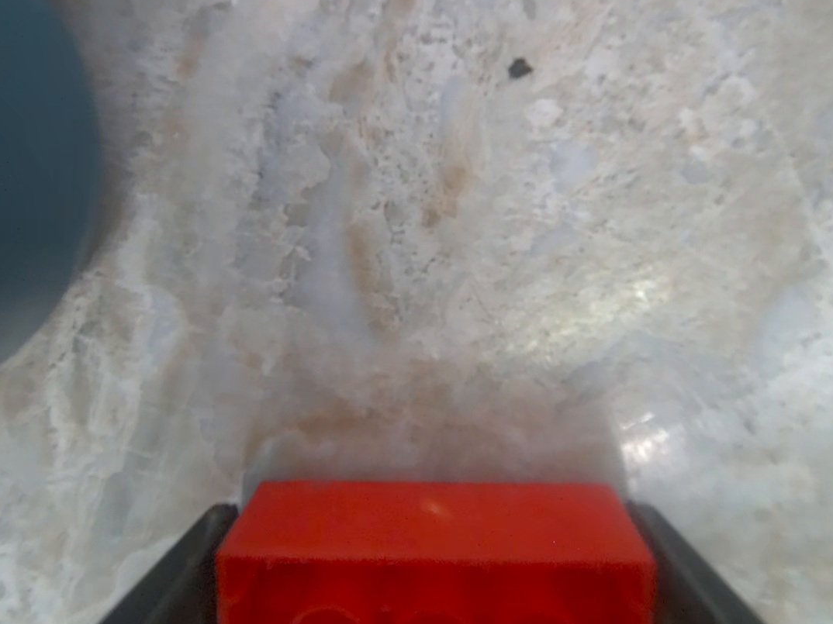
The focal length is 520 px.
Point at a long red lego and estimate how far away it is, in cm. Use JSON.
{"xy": [389, 591], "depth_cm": 7.9}
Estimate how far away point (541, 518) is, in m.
0.085
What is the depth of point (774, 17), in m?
0.091
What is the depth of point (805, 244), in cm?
9.4
